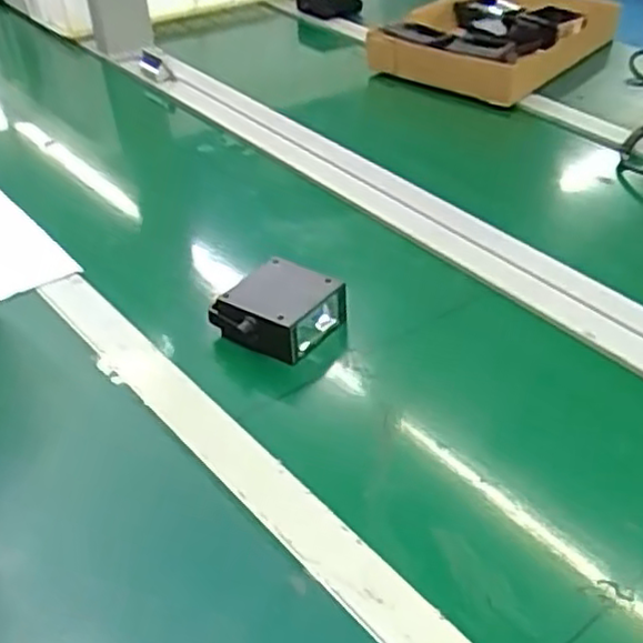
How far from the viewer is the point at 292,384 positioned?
641 millimetres

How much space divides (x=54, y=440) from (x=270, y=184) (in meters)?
0.477

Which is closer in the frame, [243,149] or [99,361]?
[99,361]

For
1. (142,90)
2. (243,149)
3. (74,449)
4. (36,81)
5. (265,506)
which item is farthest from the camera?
(36,81)

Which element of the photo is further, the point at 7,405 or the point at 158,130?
the point at 158,130

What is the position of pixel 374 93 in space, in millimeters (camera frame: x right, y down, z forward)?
(90, -359, 1272)

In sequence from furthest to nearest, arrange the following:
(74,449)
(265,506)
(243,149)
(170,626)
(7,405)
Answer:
(243,149)
(7,405)
(74,449)
(265,506)
(170,626)

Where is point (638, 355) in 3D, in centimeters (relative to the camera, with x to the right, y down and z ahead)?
(27.7, 3.0, 63.4)

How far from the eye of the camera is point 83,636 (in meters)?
0.462

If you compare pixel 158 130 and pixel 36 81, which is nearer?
pixel 158 130

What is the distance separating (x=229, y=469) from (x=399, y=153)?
89.6 cm

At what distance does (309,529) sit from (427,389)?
8.39 inches

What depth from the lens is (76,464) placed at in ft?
1.835

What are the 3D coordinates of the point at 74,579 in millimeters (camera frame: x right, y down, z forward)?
(-162, 170, 492)

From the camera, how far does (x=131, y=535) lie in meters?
0.511

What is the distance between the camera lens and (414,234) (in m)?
0.820

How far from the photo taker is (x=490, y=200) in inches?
51.04

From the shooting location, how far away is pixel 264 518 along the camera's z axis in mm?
508

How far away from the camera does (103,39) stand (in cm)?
131.7

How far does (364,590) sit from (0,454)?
0.974ft

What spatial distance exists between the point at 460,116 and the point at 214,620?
3.067 ft

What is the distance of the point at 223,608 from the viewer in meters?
0.459

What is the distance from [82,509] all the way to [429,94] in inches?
34.57
